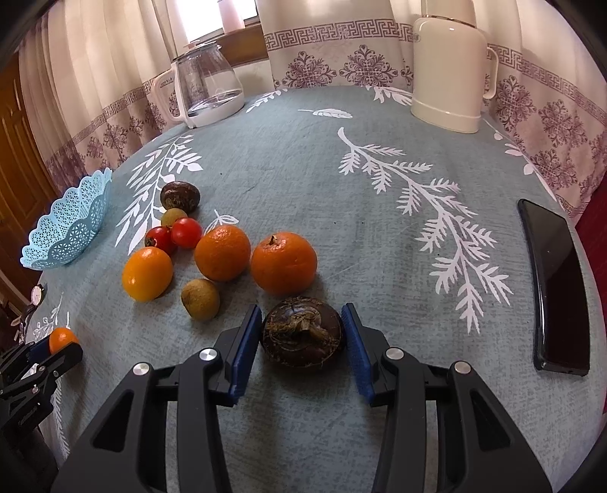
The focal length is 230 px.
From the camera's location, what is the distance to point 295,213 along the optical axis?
19.1cm

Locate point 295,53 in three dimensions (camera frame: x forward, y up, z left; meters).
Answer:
(0.433, 0.495, 0.015)

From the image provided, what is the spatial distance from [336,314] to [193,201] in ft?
0.58

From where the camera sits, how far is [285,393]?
0.341 feet

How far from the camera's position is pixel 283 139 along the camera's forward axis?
0.28 metres

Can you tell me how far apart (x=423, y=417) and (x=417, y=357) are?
67 mm

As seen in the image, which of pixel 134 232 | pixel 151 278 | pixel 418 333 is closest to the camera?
pixel 418 333

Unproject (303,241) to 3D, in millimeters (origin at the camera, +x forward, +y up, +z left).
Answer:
(136, 5, -1)

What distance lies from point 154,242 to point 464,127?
42.3cm

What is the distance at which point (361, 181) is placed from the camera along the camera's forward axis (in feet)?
0.67

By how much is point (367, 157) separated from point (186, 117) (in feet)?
1.42

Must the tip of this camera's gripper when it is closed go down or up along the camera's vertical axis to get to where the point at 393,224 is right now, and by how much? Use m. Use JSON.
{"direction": "up", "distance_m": 0.056}

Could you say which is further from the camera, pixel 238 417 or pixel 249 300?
pixel 249 300

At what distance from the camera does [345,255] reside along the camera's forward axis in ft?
0.51

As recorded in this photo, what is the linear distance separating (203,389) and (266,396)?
5.7 cm

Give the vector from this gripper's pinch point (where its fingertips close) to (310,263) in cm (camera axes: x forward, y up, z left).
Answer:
(0.3, 2.9, -0.4)

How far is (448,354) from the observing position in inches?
3.96

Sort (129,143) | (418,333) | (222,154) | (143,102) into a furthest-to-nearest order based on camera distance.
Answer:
(129,143) > (143,102) > (222,154) > (418,333)

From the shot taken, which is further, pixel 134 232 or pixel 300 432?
pixel 134 232

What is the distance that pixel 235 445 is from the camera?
8.5cm

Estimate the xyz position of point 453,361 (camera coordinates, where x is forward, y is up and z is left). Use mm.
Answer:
(98, -61, -84)

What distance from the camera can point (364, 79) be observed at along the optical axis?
459mm

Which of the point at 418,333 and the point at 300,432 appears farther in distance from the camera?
the point at 418,333

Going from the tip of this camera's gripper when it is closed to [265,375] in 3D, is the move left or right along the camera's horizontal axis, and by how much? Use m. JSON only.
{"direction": "left", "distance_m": 0.020}

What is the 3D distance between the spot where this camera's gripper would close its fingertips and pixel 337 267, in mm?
40

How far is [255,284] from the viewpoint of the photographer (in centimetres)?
15.3

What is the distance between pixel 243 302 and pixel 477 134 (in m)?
0.39
